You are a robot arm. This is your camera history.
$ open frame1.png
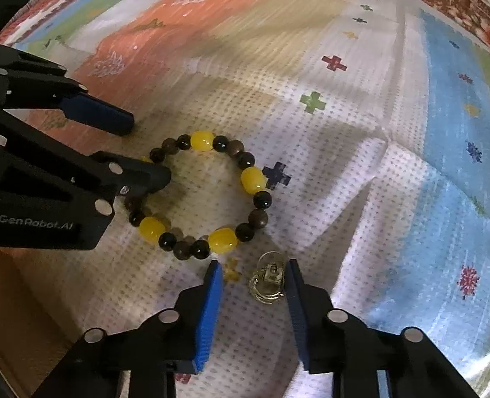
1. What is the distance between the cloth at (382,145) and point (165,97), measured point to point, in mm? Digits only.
148
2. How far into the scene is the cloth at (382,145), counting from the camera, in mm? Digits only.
137
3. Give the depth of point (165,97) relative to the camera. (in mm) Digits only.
164
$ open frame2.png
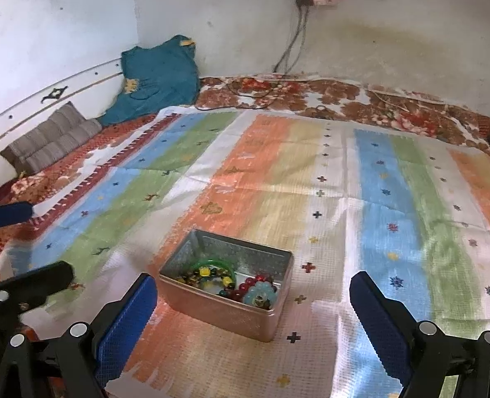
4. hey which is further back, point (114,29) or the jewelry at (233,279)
point (114,29)
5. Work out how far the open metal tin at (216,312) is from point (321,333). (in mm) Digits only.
122
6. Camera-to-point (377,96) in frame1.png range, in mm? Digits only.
158
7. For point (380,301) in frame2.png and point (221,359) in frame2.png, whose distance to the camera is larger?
point (221,359) in frame2.png
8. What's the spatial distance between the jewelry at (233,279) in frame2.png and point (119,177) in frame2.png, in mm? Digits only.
419
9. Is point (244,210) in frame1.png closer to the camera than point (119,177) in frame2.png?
Yes
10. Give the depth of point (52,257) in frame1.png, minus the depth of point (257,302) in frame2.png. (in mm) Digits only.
-183
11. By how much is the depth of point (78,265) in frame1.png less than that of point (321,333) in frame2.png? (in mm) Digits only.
130
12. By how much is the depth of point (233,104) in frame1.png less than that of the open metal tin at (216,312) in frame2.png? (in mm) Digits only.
105
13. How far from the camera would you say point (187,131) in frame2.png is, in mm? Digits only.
764
